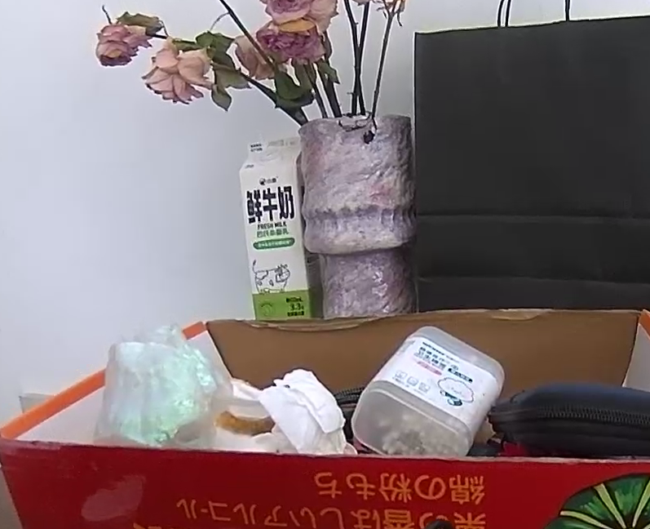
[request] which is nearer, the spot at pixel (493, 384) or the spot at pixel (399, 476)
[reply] the spot at pixel (399, 476)
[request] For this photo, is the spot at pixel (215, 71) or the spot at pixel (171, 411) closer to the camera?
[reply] the spot at pixel (171, 411)
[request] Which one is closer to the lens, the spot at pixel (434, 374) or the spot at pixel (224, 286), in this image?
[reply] the spot at pixel (434, 374)
